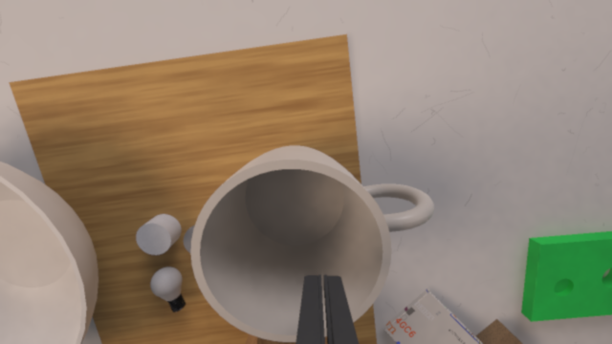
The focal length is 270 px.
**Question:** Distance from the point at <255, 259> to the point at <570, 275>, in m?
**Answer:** About 0.28 m.

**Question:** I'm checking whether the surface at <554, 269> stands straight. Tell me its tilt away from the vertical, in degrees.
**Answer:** About 90°.

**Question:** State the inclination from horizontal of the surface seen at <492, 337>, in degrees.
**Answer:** About 89°.

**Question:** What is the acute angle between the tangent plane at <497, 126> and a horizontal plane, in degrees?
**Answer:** About 0°.

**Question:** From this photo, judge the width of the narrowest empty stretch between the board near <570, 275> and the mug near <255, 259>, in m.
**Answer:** About 0.14 m.

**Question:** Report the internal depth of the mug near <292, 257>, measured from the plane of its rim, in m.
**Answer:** About 0.09 m.

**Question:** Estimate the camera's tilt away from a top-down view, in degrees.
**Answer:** About 12°.

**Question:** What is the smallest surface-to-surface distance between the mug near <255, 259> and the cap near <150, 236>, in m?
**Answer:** About 0.05 m.

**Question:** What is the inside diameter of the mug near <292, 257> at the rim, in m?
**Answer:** About 0.09 m.

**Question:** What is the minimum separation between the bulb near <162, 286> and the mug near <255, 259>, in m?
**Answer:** About 0.07 m.

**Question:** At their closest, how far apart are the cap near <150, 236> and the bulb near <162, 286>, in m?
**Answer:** About 0.02 m.

